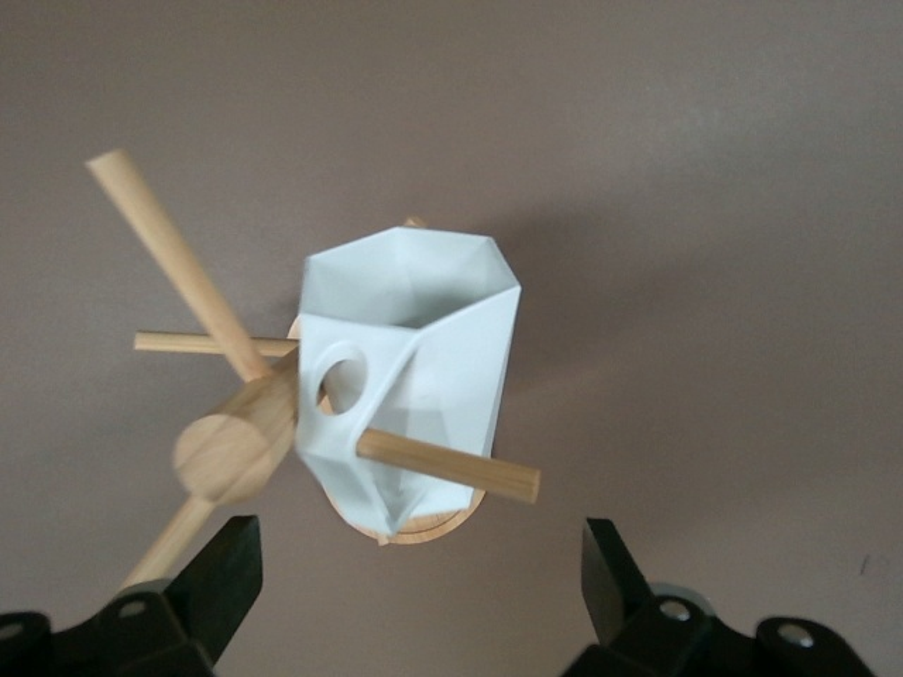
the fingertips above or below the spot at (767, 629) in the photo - Above.
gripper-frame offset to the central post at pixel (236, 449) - Left: 4.7 cm, up: 3.7 cm, back: 2.0 cm.
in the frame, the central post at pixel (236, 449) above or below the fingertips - Above.
